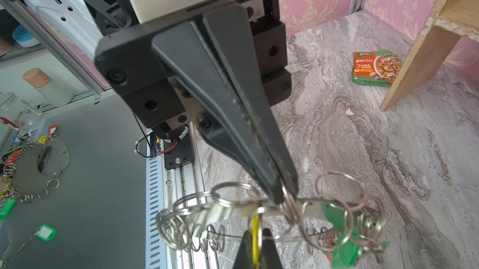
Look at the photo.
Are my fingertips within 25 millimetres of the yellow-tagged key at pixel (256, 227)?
yep

